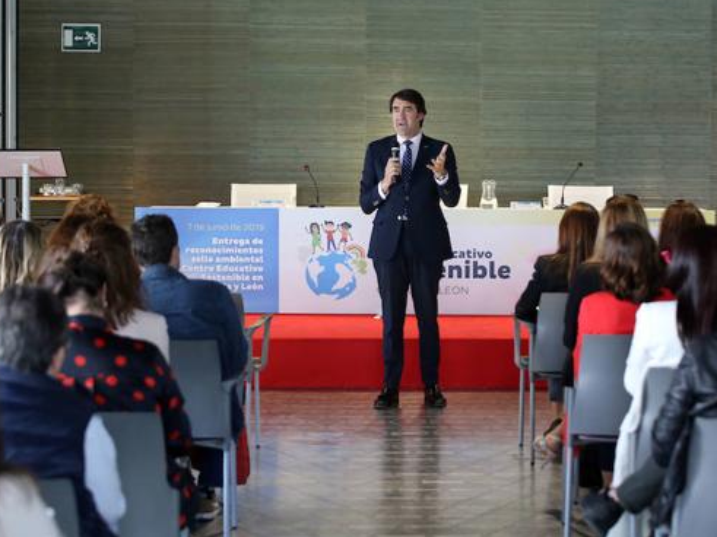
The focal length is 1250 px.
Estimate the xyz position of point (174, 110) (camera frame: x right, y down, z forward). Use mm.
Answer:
(-1842, -1586, 12536)

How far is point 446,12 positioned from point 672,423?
9.70 metres

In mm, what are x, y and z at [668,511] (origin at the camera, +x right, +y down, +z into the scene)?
(816, 641, 3321)

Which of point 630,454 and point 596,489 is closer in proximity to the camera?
point 630,454

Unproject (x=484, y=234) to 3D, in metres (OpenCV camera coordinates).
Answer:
(0.96, -0.26, 9.61)

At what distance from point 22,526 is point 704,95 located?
456 inches

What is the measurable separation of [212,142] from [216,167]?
0.83ft

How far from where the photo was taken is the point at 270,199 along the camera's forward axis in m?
11.1

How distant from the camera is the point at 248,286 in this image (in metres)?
9.62

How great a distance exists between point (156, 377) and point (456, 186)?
14.9ft

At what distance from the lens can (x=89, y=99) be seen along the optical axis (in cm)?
1250

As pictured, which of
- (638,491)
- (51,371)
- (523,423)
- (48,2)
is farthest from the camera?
(48,2)

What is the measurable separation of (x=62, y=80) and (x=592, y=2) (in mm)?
5336

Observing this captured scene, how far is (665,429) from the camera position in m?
3.26

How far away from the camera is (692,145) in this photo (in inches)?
497

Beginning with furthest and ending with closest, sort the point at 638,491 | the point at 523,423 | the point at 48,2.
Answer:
the point at 48,2, the point at 523,423, the point at 638,491

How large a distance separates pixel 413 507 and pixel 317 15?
26.0 ft

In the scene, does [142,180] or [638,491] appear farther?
[142,180]

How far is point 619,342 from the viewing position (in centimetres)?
459

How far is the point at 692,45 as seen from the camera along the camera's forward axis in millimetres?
12559

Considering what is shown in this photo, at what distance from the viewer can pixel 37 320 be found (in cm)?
250

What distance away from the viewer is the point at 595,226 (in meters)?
5.94

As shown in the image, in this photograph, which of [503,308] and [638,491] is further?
[503,308]
